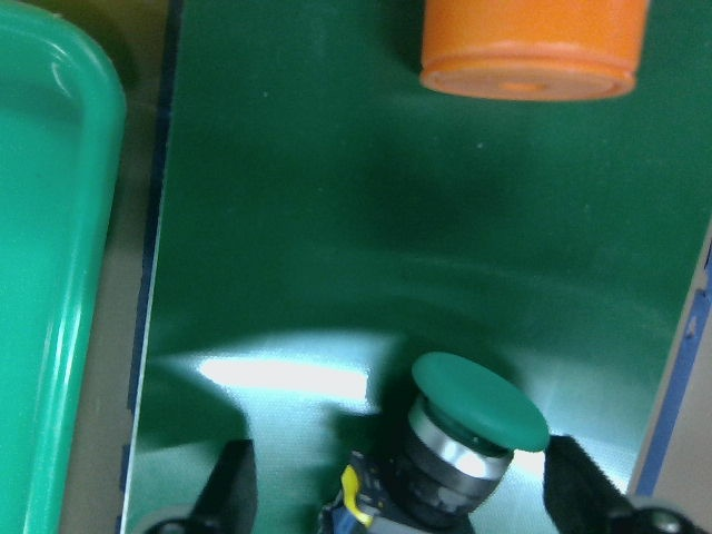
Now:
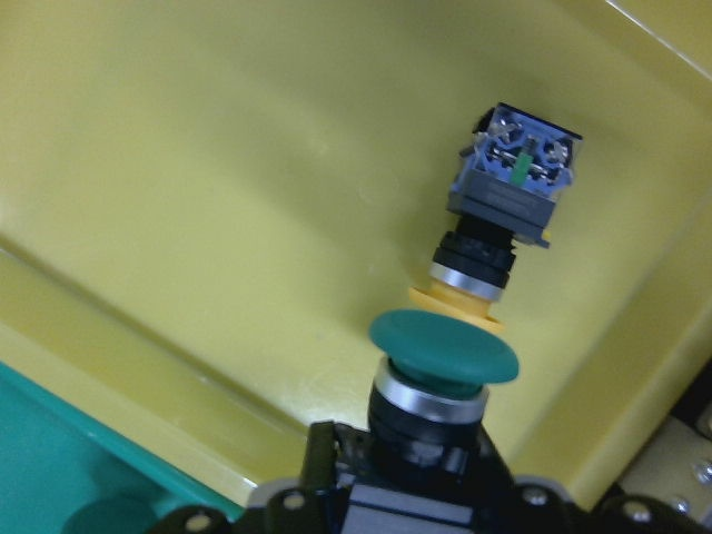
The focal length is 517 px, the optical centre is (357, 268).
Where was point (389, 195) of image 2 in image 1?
out of view
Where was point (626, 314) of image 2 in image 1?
out of view
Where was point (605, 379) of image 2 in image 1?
out of view
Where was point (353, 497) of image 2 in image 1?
moved
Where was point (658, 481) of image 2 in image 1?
out of view
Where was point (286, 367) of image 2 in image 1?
out of view
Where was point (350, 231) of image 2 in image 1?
out of view
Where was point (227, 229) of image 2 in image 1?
out of view
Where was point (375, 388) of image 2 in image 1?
moved
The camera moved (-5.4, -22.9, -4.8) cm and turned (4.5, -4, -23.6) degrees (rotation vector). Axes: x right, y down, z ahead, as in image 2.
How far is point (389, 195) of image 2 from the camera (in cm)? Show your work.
Match in image 1: out of view, so can't triangulate
Depth by eye ≈ 21.1 cm
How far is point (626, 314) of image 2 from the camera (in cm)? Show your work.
Match in image 1: out of view, so can't triangulate
Depth by eye ≈ 21.6 cm
